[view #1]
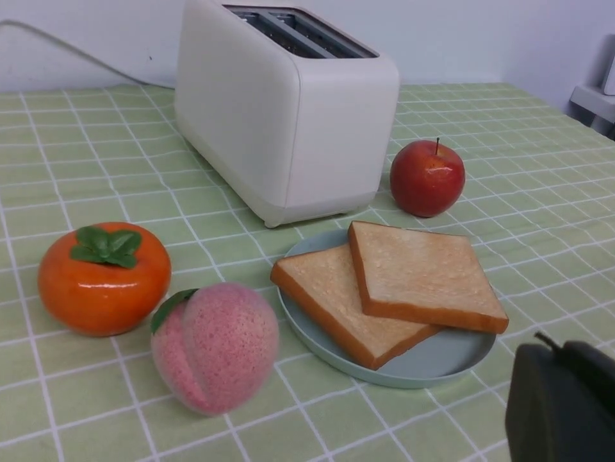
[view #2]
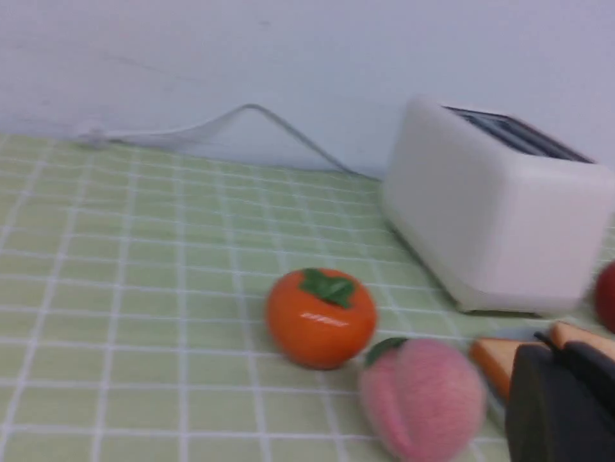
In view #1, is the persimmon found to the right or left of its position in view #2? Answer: left
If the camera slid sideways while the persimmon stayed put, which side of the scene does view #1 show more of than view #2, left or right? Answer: right
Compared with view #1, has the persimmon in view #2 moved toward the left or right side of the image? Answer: right
